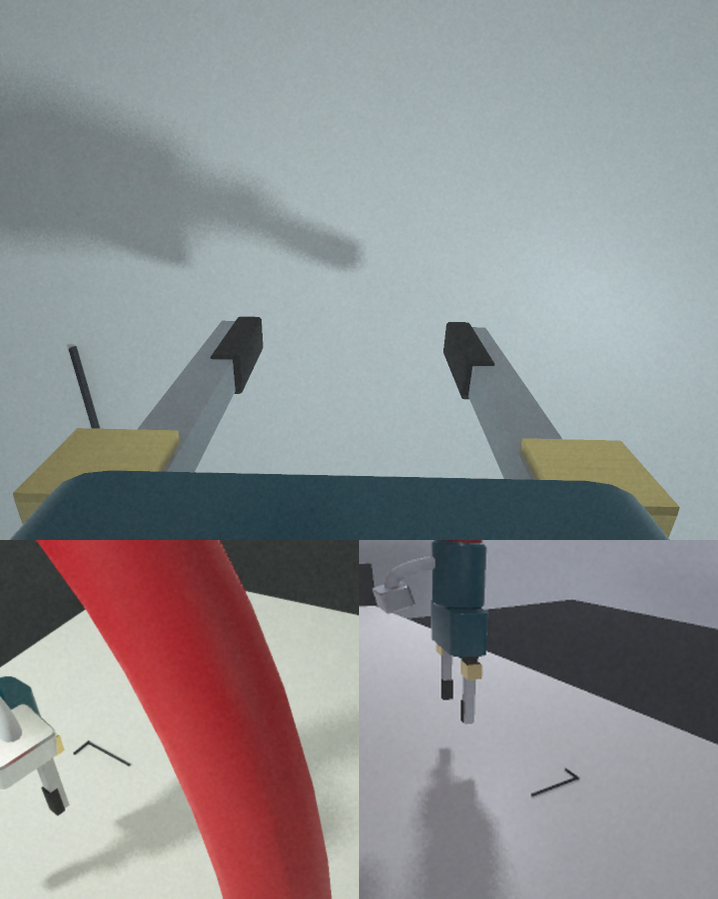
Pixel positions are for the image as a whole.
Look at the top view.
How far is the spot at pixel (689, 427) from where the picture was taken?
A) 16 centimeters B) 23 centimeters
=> B
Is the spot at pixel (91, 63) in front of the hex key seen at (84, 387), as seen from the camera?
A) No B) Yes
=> B
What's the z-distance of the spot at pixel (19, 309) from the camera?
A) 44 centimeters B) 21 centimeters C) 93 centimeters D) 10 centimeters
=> B
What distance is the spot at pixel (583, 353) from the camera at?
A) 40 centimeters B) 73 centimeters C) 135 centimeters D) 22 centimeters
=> D
